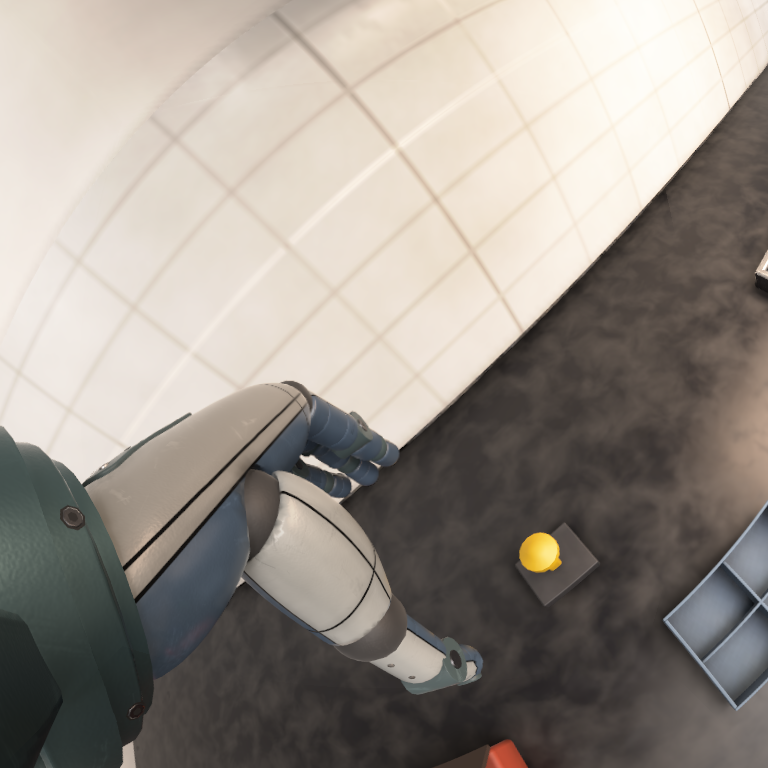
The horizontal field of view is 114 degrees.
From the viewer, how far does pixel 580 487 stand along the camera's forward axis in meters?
0.383

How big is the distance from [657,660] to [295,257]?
53.7 centimetres

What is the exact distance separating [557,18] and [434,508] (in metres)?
0.693

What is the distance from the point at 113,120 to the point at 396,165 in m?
0.338

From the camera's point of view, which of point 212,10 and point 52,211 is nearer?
point 212,10

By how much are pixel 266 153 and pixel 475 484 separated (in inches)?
17.74

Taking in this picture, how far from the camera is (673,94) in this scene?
41.2cm

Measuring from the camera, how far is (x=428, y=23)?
290 mm

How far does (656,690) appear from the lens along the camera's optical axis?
8.13 inches

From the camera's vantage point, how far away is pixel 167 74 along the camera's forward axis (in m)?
0.290

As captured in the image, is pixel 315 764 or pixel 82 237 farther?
pixel 315 764

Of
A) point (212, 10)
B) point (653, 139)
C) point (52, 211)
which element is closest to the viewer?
point (212, 10)

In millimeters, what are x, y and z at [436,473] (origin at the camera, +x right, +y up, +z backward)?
(73, -124, -526)

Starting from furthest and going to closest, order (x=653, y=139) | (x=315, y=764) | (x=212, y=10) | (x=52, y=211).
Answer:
(x=653, y=139)
(x=315, y=764)
(x=52, y=211)
(x=212, y=10)

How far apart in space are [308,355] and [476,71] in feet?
1.293

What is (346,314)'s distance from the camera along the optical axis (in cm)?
43.7

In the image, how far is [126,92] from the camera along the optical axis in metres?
0.282

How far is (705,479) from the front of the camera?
290 millimetres

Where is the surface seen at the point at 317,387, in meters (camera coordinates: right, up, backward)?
(-0.082, -0.004, -0.471)

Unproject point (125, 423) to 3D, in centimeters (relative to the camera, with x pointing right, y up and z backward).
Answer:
(-31.5, -4.8, -39.9)

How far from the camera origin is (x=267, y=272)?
382 millimetres

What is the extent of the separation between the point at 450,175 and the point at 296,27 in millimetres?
238

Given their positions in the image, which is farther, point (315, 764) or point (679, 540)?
point (315, 764)
